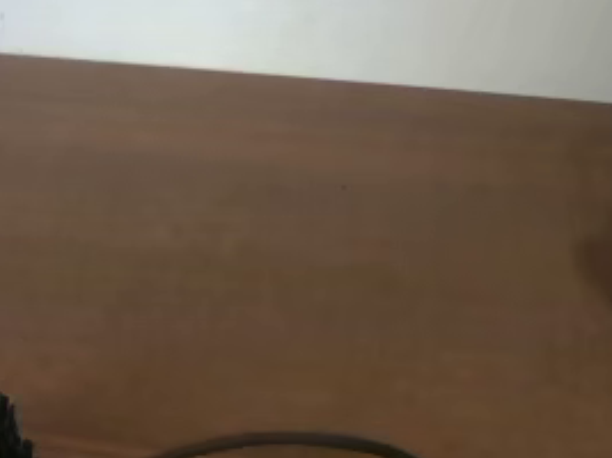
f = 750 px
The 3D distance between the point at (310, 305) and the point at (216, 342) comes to 5 centimeters.
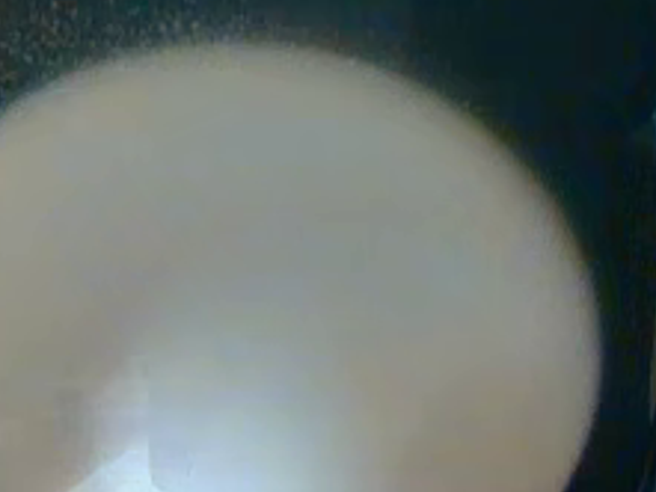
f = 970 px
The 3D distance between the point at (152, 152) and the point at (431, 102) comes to 2 centimeters.
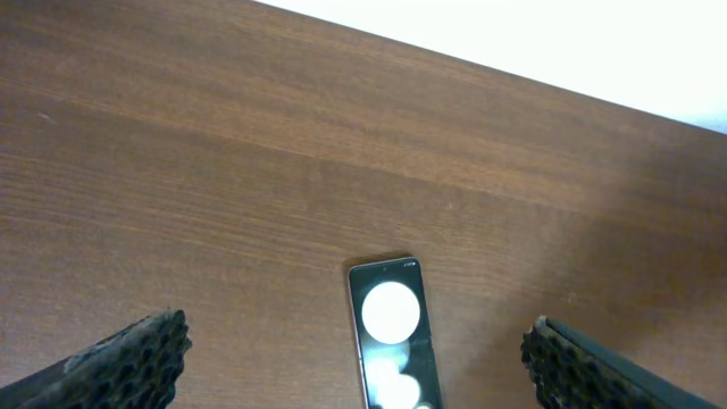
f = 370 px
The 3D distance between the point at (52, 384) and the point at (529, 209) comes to 42 centimeters.
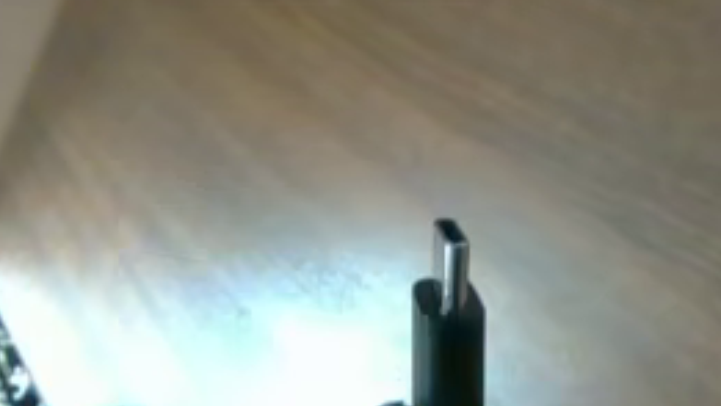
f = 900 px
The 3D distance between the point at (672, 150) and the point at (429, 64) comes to 17 centimeters.
